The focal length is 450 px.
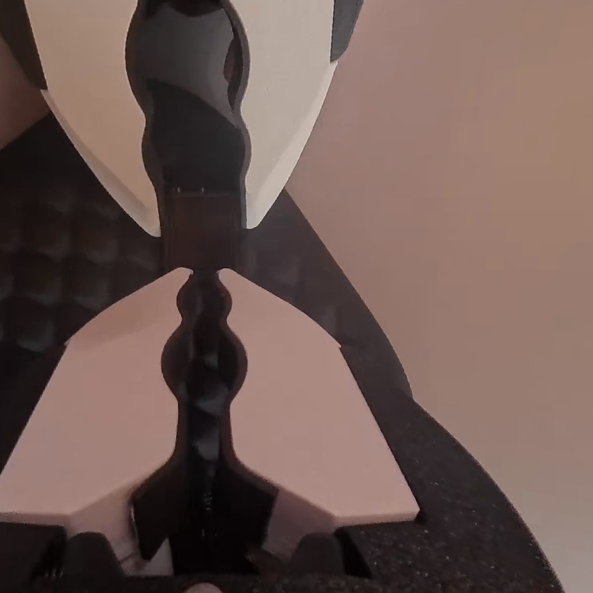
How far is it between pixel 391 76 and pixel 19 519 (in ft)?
0.608

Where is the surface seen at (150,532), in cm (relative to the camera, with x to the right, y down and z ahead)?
(-2.5, 3.9, 6.9)

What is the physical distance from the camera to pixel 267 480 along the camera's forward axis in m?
0.069

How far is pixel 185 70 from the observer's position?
16.2 cm

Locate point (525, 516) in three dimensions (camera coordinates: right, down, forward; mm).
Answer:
(91, 92, 208)

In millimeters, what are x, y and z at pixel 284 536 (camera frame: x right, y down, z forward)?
(-3, 38, 70)

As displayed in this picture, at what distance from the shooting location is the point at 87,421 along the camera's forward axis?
72 millimetres

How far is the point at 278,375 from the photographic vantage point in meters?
0.089

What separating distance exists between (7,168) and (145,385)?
105mm

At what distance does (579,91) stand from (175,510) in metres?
0.214

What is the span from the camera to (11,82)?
0.480 ft

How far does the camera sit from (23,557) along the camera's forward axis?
0.170ft

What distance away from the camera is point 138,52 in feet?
0.517

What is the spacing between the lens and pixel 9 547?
5.2 centimetres

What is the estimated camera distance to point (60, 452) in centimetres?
6.6
